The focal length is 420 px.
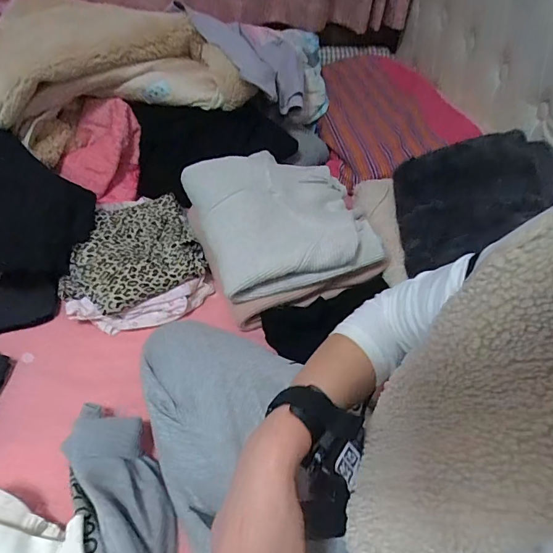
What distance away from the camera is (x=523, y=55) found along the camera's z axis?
0.972m

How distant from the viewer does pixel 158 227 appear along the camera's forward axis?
0.789 m

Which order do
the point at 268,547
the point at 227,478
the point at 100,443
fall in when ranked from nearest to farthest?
the point at 268,547 < the point at 227,478 < the point at 100,443

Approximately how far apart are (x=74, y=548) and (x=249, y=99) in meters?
0.787

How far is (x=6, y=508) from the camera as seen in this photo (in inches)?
18.61

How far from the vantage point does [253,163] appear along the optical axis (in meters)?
0.807

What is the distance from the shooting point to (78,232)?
29.43 inches

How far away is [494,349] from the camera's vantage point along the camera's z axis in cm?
23.6

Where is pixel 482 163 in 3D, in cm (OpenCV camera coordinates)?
(37.5, -20.4, 75.5)

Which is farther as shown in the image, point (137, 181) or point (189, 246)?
point (137, 181)

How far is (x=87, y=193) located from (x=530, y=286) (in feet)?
2.595

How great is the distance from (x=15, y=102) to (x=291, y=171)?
0.507 meters

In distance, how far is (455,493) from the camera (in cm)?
22.2

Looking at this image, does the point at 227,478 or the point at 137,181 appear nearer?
the point at 227,478

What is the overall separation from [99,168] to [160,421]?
577mm

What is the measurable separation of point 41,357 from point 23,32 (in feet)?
2.062

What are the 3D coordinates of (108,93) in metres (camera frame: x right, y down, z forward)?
(-0.336, -0.366, 0.832)

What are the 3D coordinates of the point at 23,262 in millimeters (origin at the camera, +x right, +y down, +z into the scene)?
(-416, -23, 685)

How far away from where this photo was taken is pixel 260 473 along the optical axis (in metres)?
0.305

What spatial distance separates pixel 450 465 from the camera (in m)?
0.232

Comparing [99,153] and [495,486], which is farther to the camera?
[99,153]

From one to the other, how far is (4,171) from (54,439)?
46.1 centimetres

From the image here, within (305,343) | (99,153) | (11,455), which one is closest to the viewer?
(11,455)
